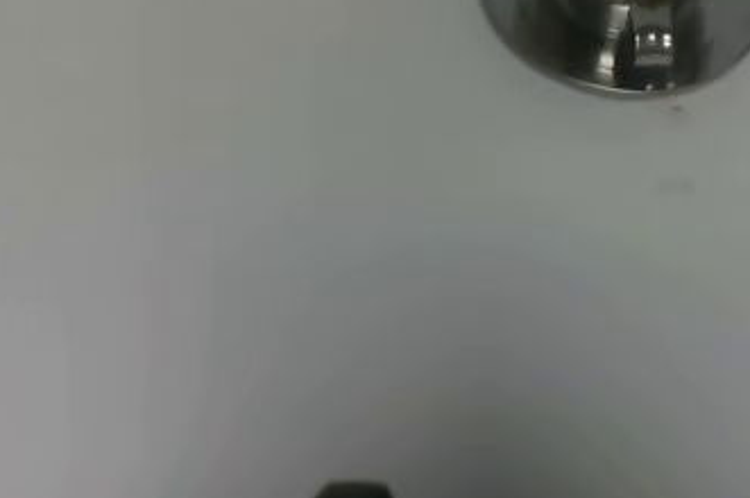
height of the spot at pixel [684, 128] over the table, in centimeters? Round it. 0
